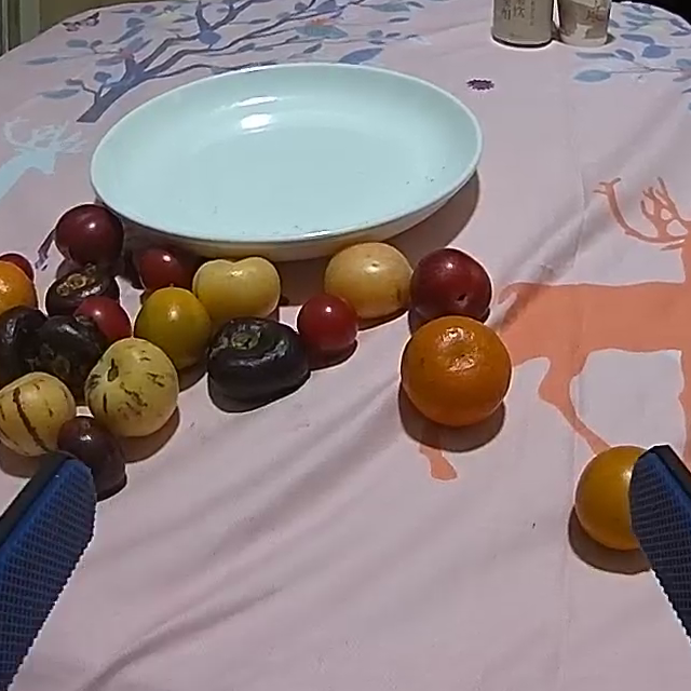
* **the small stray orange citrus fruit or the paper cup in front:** small stray orange citrus fruit
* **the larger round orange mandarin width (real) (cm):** 4
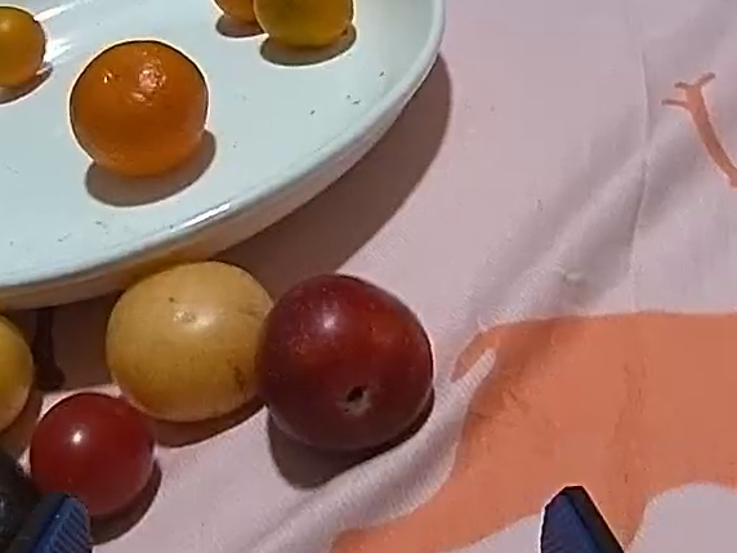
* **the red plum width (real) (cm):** 4
